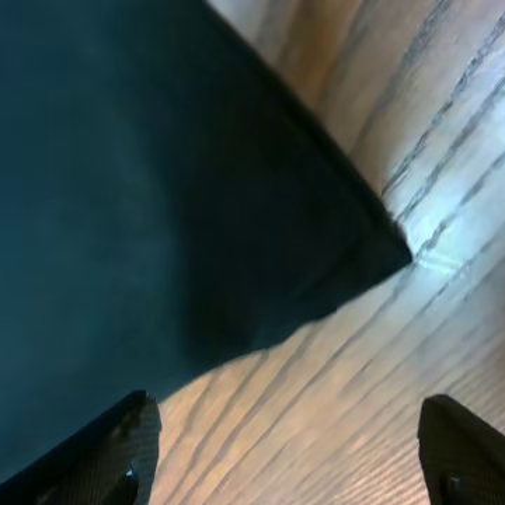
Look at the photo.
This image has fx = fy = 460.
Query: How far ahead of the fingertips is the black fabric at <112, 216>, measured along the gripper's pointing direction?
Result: Estimated 3.8 centimeters.
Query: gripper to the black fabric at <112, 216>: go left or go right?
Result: Looks like left.
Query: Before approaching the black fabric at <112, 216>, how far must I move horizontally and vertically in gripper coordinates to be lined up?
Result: It's 4.5 centimeters left and 3.1 centimeters up.
